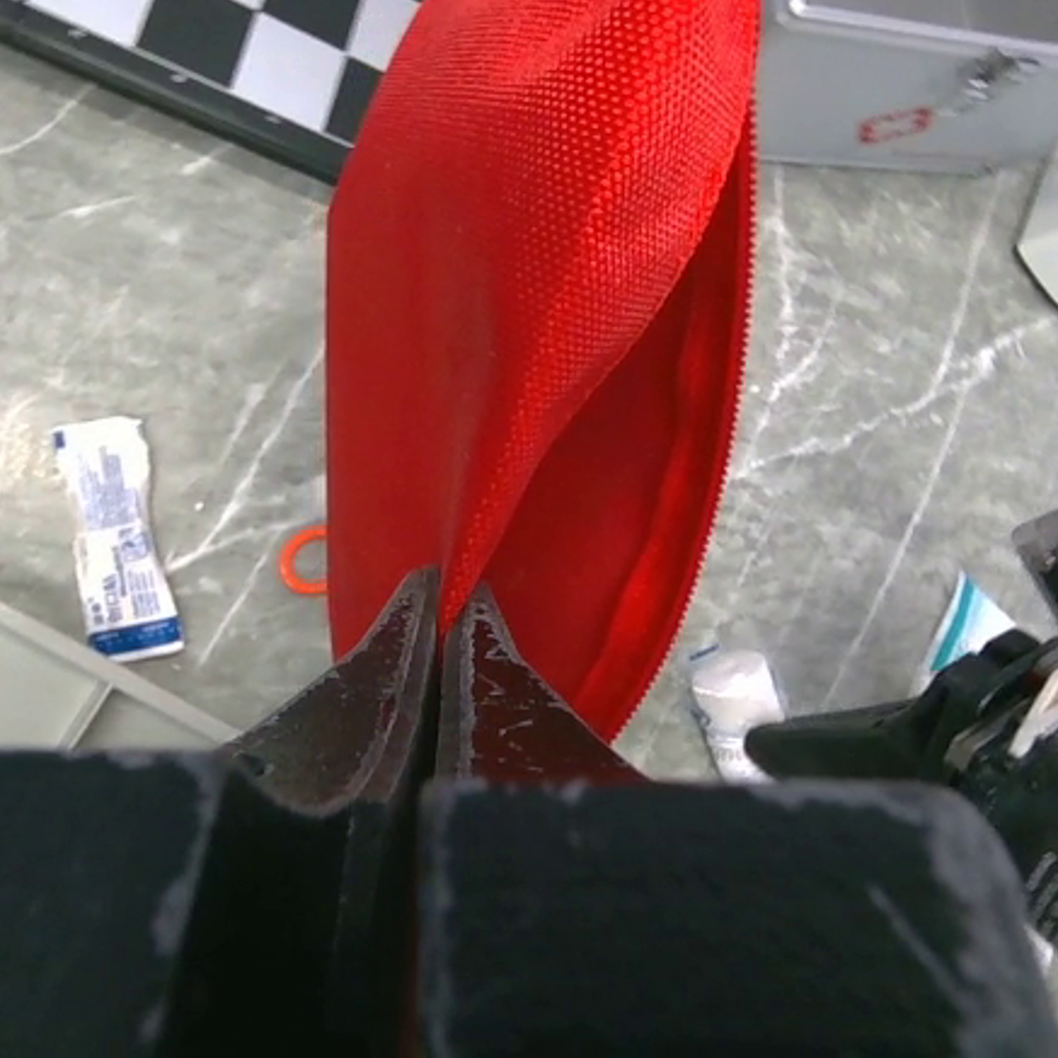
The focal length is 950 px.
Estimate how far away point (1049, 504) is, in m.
0.534
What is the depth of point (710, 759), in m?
0.421
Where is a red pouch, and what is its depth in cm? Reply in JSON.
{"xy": [538, 223], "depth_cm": 11.1}
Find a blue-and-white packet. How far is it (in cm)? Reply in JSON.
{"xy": [102, 453], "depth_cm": 32.6}
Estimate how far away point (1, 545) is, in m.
0.317
